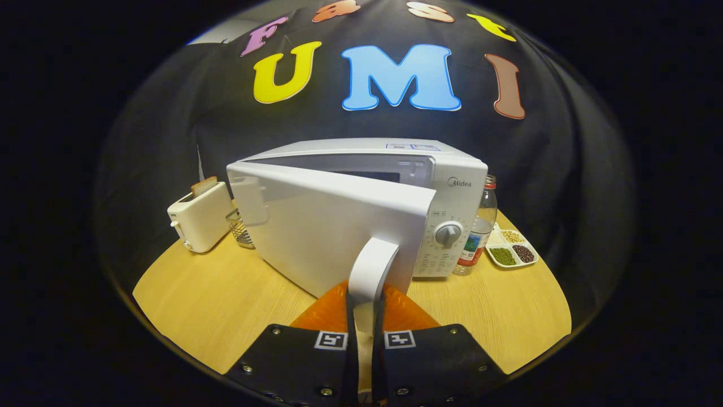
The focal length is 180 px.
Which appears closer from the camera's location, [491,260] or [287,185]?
[287,185]

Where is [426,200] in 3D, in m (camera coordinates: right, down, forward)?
(0.035, -0.007, 0.105)

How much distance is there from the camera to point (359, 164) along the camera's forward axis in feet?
0.729

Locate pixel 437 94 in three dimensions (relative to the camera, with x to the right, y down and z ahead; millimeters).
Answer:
(207, -394, 411)

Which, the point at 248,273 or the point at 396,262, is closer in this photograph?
the point at 396,262

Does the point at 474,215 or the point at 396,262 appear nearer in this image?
the point at 396,262

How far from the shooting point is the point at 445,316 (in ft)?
0.778

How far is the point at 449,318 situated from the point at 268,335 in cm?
28.4

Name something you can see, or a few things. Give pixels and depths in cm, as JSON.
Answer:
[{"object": "upright handle", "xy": [373, 265], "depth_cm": 11.3}, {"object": "door", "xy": [328, 226], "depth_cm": 14.7}]

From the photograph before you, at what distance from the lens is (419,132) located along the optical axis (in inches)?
19.38

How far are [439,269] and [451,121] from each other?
1.543ft

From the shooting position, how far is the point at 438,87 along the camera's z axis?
39.9 cm

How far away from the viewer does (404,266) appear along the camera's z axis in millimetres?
129

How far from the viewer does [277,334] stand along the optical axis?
63mm

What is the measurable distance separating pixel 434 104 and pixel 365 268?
550mm

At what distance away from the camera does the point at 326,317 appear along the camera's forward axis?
0.088 metres

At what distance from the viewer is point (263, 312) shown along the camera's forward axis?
243 mm

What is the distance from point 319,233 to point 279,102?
64.3cm
